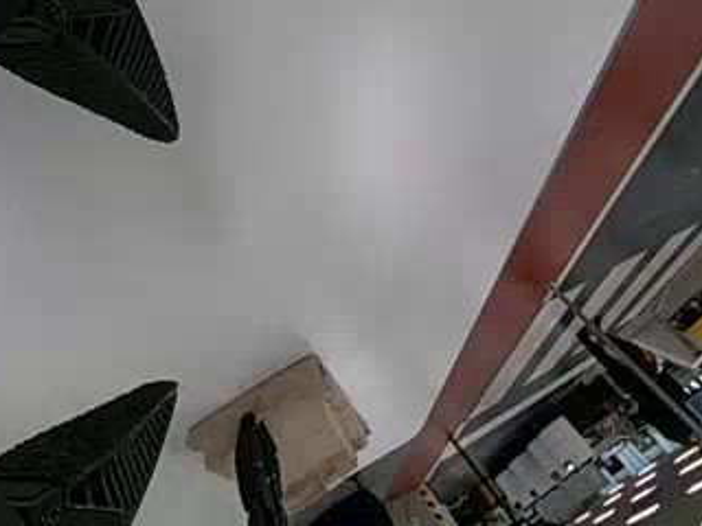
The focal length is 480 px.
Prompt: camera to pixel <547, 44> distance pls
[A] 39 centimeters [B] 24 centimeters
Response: [A] 39 centimeters

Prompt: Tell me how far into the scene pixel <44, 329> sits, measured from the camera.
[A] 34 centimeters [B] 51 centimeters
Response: [A] 34 centimeters

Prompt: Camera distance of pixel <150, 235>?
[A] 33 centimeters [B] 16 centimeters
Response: [A] 33 centimeters

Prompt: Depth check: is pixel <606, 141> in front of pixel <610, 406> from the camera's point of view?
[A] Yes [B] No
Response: [A] Yes

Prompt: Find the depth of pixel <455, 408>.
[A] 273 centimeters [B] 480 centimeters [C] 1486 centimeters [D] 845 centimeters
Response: [B] 480 centimeters

